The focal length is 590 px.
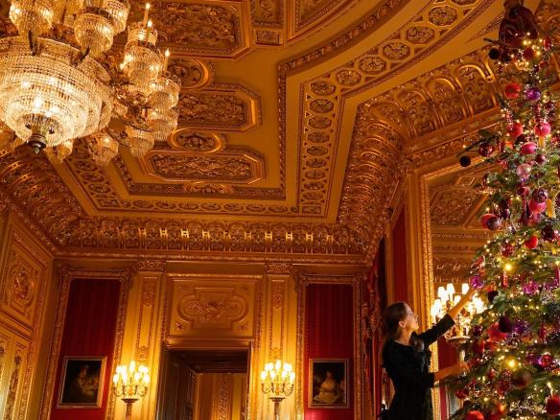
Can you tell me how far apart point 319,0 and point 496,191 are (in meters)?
3.36

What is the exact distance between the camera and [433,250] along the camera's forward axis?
7.87 metres

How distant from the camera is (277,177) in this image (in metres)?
9.26

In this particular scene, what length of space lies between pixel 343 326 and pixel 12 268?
533 centimetres

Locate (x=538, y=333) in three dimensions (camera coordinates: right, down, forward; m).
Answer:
(1.27, 0.60, 2.75)

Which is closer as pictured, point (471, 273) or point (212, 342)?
point (471, 273)

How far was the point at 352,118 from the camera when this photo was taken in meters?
7.57

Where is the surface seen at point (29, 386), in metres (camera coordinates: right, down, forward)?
(-3.96, 2.83, 9.62)

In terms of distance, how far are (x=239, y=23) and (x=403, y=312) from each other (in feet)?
13.6

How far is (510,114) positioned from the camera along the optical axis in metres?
3.48

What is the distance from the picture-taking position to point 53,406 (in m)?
9.72

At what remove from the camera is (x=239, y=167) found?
9.10 metres

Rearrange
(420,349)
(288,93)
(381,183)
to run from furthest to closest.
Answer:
1. (381,183)
2. (288,93)
3. (420,349)

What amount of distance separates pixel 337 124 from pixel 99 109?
11.8 ft

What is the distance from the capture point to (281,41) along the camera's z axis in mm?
6478

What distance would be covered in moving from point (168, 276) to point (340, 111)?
484 centimetres

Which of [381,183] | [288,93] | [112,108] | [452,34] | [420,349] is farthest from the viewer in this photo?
[381,183]

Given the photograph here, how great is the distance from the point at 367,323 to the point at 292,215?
225 cm

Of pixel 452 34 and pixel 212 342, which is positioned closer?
pixel 452 34

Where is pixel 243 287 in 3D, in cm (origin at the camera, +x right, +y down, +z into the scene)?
(-64, 138, 1053)

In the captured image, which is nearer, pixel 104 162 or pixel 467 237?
pixel 104 162

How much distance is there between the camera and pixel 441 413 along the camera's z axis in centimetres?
609

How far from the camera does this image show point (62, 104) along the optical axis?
4529mm
